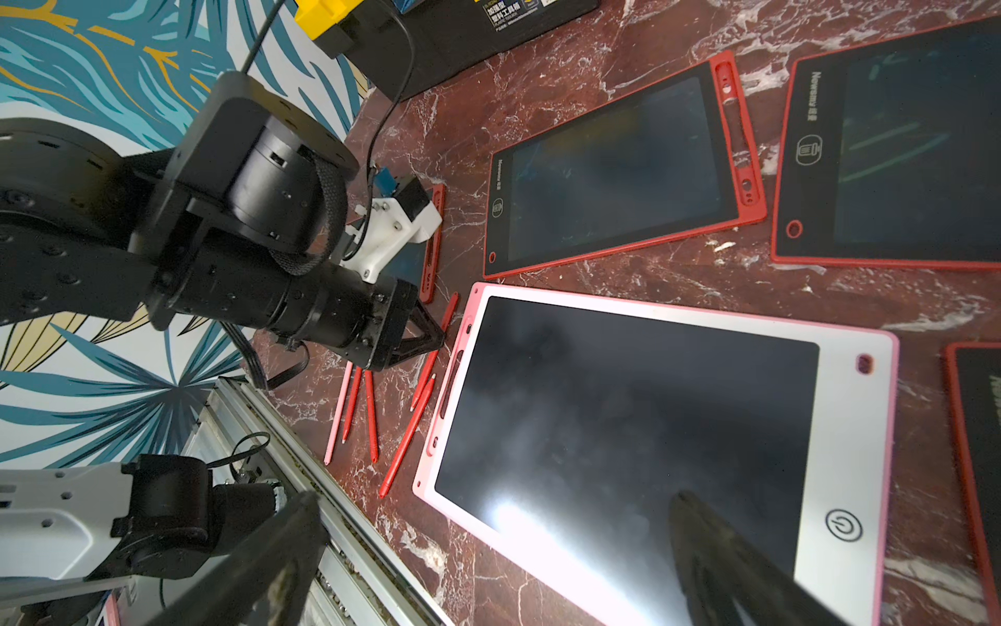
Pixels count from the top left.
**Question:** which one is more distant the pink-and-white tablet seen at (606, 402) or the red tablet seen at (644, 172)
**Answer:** The red tablet.

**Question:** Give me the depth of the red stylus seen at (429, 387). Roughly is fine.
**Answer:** 34 centimetres.

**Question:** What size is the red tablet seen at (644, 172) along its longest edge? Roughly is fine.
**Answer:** 22 centimetres.

